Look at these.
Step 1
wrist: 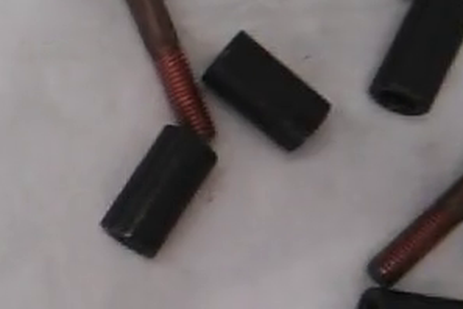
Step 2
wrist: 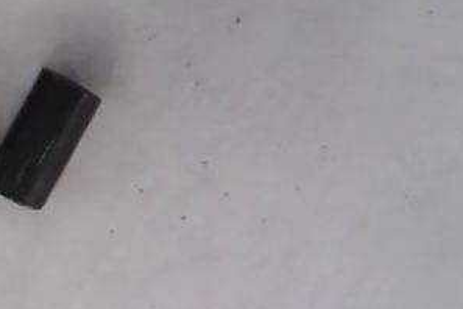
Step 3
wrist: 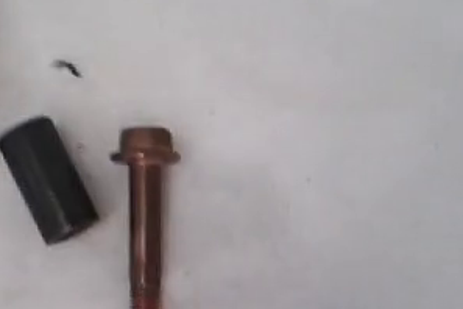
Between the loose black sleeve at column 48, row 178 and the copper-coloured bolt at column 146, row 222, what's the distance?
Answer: approx. 2.9 cm
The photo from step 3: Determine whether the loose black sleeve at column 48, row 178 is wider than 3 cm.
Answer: no
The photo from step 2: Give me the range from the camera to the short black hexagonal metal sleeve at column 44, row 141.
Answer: approx. 19.7 cm
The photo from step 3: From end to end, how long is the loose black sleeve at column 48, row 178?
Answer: approx. 3.4 cm
